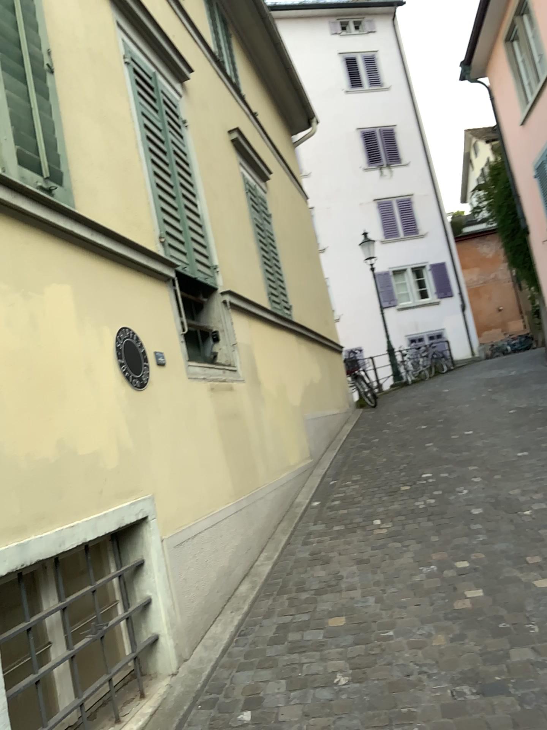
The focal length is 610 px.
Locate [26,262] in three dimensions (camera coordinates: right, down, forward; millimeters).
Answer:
(-1041, -420, 2549)

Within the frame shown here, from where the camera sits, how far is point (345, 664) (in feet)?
8.89

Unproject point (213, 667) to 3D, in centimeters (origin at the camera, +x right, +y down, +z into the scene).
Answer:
(-29, 146, 292)

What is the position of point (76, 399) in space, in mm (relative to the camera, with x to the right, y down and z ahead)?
(-862, 158, 2660)

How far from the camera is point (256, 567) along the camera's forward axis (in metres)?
4.07

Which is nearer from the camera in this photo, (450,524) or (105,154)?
(105,154)

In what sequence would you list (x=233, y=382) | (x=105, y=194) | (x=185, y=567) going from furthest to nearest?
(x=233, y=382) > (x=105, y=194) > (x=185, y=567)

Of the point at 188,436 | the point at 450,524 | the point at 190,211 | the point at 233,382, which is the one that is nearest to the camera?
the point at 188,436

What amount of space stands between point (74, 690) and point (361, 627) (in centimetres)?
135

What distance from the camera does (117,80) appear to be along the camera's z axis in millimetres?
3959

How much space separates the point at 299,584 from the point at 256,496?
3.33 ft

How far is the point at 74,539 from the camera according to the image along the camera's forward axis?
2371mm

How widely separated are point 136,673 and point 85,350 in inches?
58.5

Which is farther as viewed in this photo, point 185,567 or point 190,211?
point 190,211

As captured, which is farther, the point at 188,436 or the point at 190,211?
the point at 190,211

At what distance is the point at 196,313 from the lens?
4.69 m

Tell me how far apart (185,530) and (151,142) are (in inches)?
107

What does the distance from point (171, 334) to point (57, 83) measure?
152cm

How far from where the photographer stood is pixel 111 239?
129 inches

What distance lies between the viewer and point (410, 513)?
4.56 meters

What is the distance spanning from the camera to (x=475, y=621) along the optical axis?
111 inches

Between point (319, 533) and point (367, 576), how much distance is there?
99 centimetres

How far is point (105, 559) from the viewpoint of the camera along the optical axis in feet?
9.47
